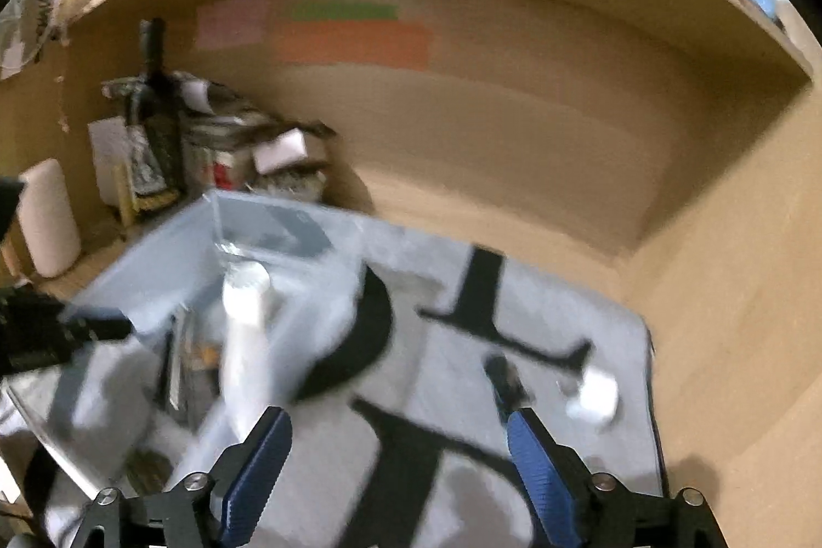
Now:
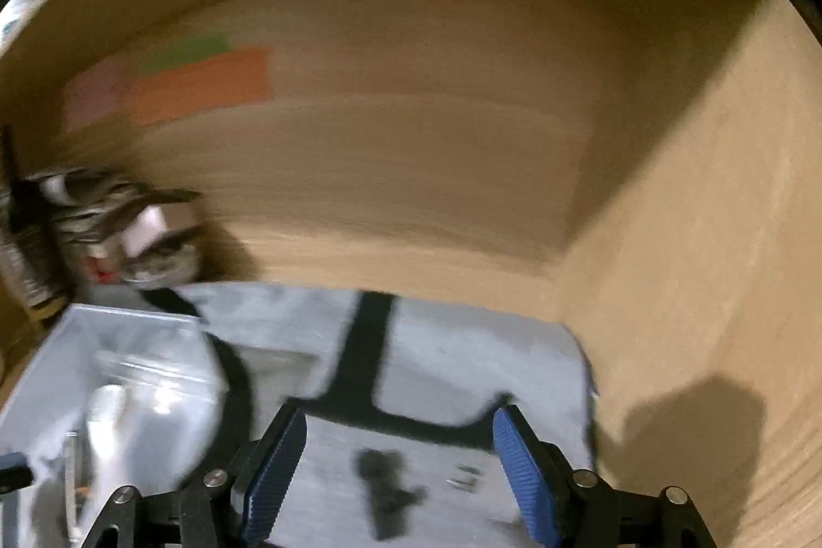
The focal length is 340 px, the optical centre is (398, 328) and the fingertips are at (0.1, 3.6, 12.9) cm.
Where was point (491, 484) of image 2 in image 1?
[581, 399]
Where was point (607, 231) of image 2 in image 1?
[672, 237]
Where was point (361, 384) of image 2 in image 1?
[481, 310]
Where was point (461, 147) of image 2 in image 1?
[570, 149]
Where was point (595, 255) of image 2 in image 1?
[657, 256]
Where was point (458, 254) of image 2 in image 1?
[551, 234]
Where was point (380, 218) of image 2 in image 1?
[497, 190]
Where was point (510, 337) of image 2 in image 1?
[592, 303]
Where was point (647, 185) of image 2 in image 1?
[705, 207]
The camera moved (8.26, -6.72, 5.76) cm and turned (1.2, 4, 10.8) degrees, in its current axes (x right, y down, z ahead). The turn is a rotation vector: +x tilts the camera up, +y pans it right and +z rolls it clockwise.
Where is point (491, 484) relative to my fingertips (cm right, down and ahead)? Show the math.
Same point in image 1: (581, 399)
Lens distortion: too large to triangulate
Estimated depth ≈ 20.8 cm
Right of the camera ≈ 6.3 cm
Down from the camera ≈ 10.6 cm
From the fingertips = (right, down, depth) - fingertips = (6.3, 10.6, 20.8) - (0.1, 3.6, 12.9) = (6.2, 7.0, 7.9) cm
Would the fingertips close on that exact spot? no
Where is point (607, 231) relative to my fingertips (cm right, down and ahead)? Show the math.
Same point in image 1: (672, 237)
Lens distortion: too large to triangulate
Estimated depth ≈ 23.3 cm
Right of the camera ≈ 17.2 cm
Down from the camera ≈ -8.0 cm
From the fingertips = (right, down, depth) - fingertips = (17.2, -8.0, 23.3) - (0.1, 3.6, 12.9) = (17.1, -11.6, 10.4) cm
Would the fingertips close on that exact spot? no
